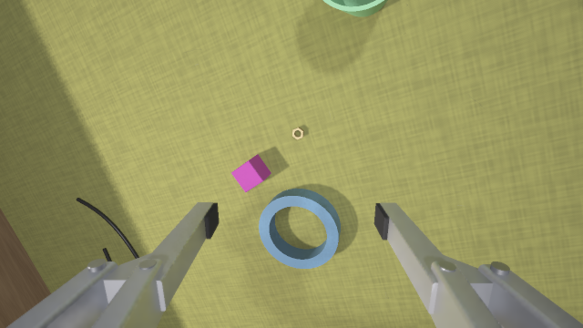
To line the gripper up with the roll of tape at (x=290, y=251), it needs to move 0.8 centimetres to the left.
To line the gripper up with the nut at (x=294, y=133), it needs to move 0.2 centimetres to the left.
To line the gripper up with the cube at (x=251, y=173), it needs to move 5.4 centimetres to the left.
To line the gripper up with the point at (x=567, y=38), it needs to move 24.3 centimetres to the right.
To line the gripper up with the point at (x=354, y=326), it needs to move 8.5 centimetres to the right.
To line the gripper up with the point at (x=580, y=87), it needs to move 26.3 centimetres to the right.
